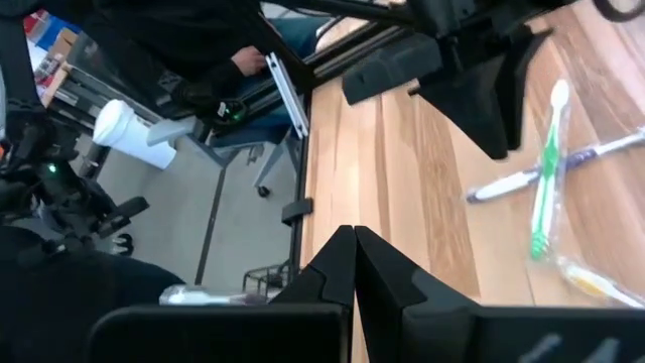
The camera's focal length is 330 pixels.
depth from camera for the point at (201, 153)
263 cm
How much is the distance from the point at (236, 202) to the white cup @ (122, 123)?
128 cm
What's the range from the camera to the white cup @ (122, 123)?
254 cm
Depth-wise, which is further back, the point at (227, 145) or the point at (89, 124)?
the point at (89, 124)
